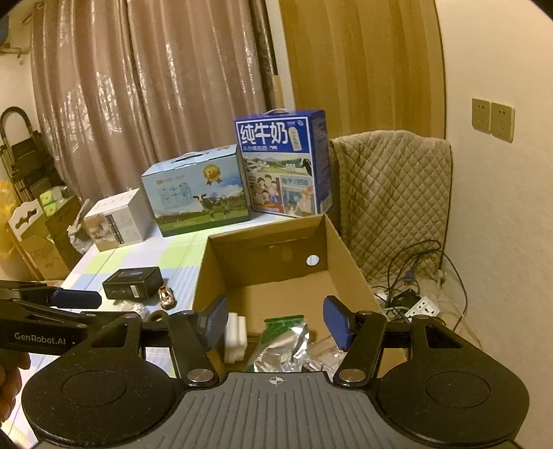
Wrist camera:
**Give me the width of the white block, please. Measure in millimetres.**
The breadth of the white block is about 32 millimeters.

**Hey, which is nearer the camera, the white block or the power strip?**
Of the two, the white block and the power strip, the one nearest the camera is the white block.

**Of the quilted cover and the green-and-silver foil pouch, which lies nearer to the camera?**
Looking at the quilted cover and the green-and-silver foil pouch, what sits nearer the lens is the green-and-silver foil pouch.

